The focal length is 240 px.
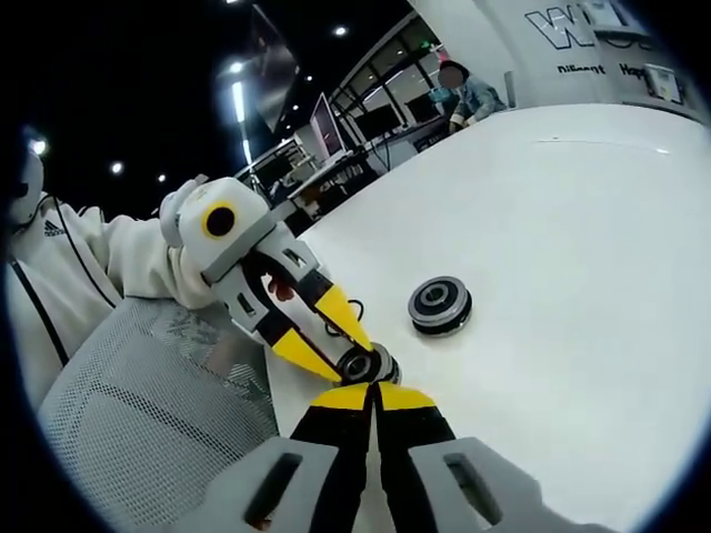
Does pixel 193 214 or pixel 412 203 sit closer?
pixel 193 214

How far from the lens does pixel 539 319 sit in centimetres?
10.9

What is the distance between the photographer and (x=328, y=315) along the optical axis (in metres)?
0.145

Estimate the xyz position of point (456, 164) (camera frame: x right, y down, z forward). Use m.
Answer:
(0.182, -0.217, 0.414)

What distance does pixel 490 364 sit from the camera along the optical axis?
109 millimetres

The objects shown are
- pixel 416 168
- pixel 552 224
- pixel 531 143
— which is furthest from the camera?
pixel 416 168

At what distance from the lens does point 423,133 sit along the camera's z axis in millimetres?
1798

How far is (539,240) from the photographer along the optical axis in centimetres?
15.2

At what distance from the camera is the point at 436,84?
2.504m

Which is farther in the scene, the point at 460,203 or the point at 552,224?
the point at 460,203

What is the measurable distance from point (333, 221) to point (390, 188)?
151 mm

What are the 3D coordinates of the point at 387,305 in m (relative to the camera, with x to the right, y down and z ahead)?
(0.018, 0.028, 0.198)

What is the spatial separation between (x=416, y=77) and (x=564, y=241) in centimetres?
393.5

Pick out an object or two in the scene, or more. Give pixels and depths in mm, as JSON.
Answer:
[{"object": "held wheel", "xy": [362, 364], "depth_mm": 134}]

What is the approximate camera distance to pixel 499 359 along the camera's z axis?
0.108 metres

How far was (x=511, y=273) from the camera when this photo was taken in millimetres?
147

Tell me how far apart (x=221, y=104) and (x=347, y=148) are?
10.582 feet

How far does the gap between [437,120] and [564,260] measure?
87.62 inches
